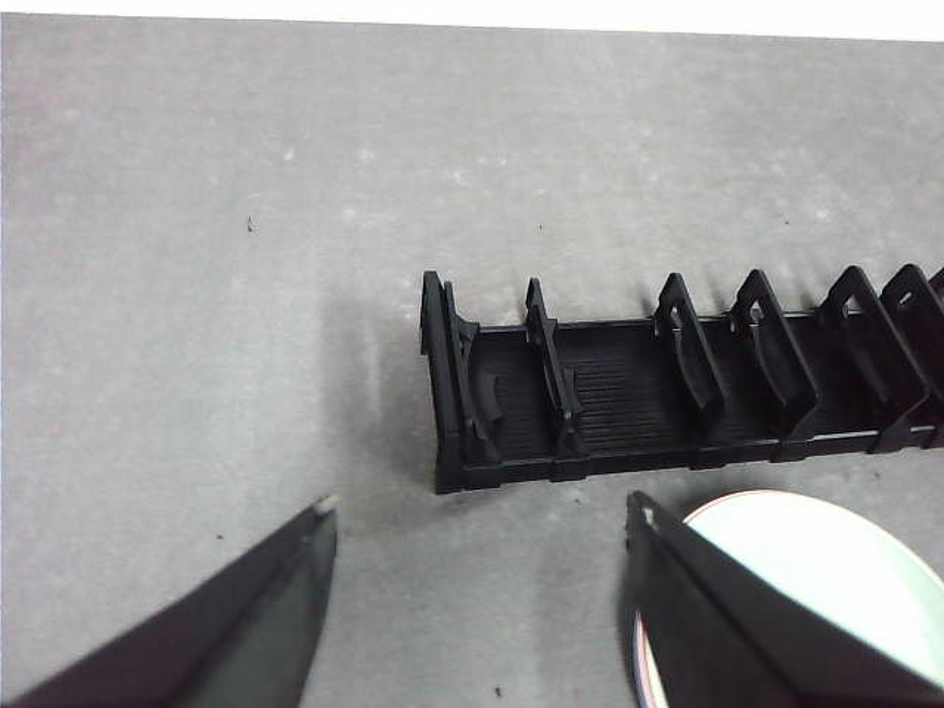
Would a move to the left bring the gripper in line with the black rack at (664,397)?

No.

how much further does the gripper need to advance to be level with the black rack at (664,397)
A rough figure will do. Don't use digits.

Thirty-three centimetres.

